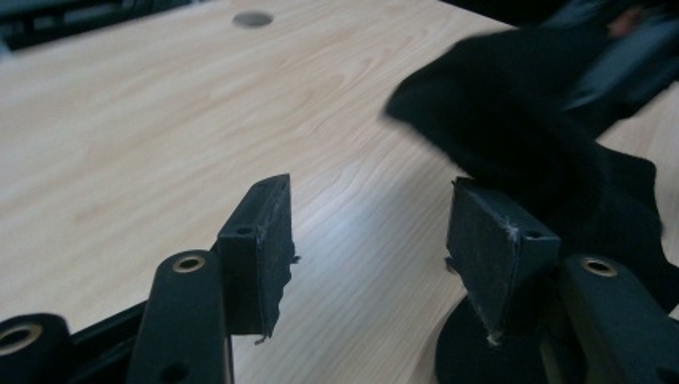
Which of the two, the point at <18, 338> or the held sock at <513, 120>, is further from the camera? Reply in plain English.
In this photo, of the point at <18, 338> and the held sock at <513, 120>, the more distant one is the held sock at <513, 120>.
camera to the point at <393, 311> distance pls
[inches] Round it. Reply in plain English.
The camera sees the point at <393, 311> at a depth of 8 in.
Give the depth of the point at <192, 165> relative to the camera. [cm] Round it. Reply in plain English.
Relative to the camera, the point at <192, 165> sits at a depth of 26 cm.
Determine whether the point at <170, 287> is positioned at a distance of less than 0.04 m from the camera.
No.
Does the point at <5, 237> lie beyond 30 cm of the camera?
No.
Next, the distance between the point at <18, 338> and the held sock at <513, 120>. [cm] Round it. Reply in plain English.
The distance of the point at <18, 338> from the held sock at <513, 120> is about 12 cm.
